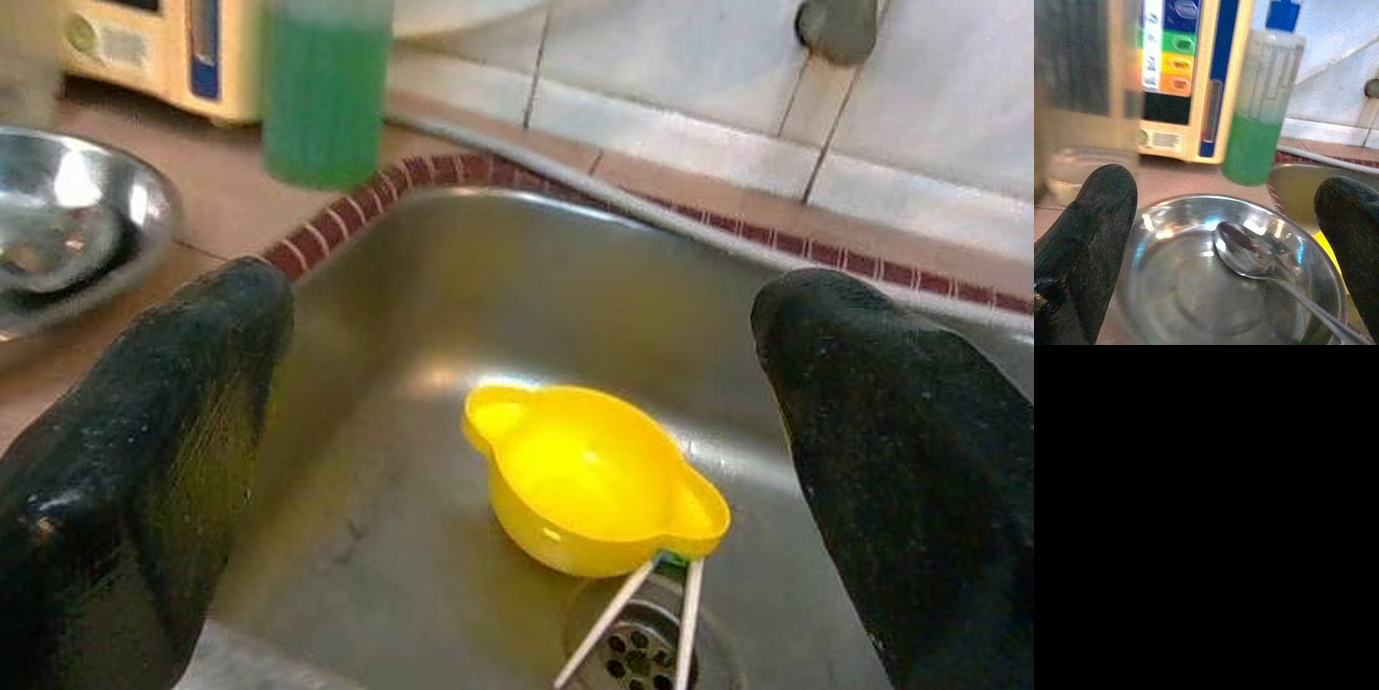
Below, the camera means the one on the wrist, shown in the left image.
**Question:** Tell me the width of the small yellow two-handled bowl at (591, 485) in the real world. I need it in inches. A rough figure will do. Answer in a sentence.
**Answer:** To fit around the small yellow two-handled bowl at (591, 485), the fingers should spread 5 in.

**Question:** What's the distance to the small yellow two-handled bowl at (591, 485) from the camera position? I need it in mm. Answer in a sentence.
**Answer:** The small yellow two-handled bowl at (591, 485) has a depth from the camera of 377 mm.

